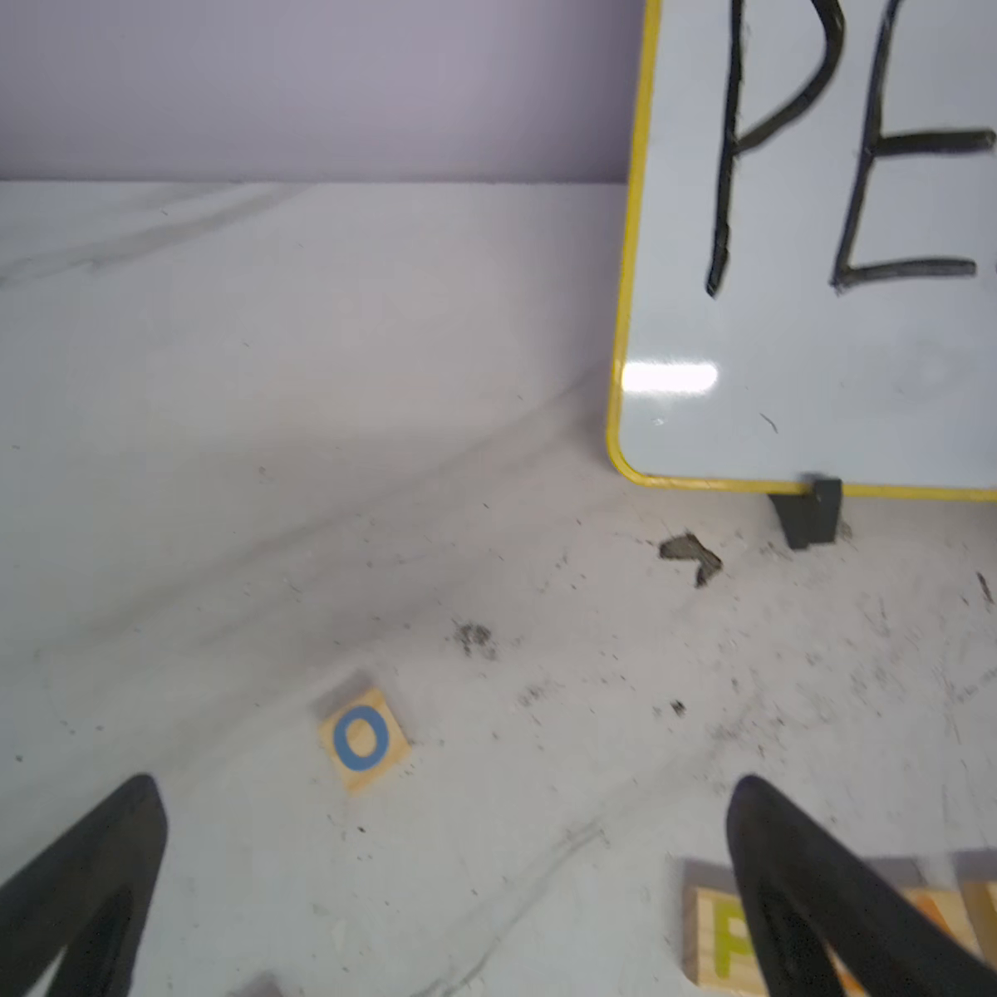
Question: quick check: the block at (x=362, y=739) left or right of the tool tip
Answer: Left.

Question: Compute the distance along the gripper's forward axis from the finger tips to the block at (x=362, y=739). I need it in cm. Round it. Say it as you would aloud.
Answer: Eleven centimetres.

